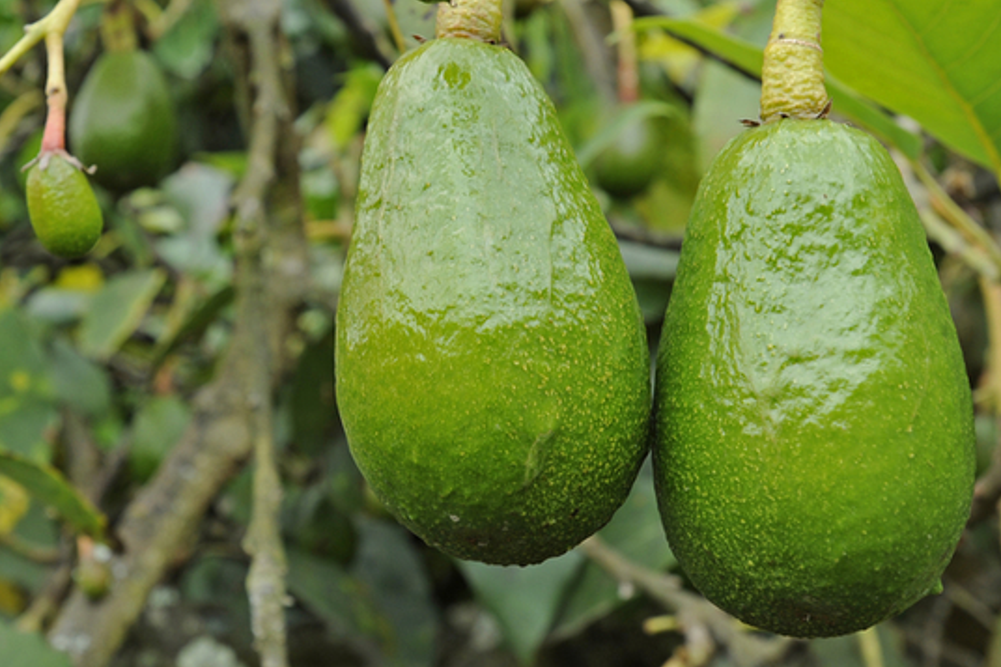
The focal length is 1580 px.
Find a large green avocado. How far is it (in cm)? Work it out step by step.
Position in the image: (486, 316)
Opposite edges: (449, 40), (520, 563)
Size in the image = sqrt((520 - 449)^2 + (563 - 40)^2) = 528 px
True size: about 11.9 cm
Distance from the camera = focal length * true size / size in the image = 1580 * 11.9 / 528 = 35.6 cm
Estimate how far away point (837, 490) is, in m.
0.343
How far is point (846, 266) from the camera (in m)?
0.355
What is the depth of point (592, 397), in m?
0.355
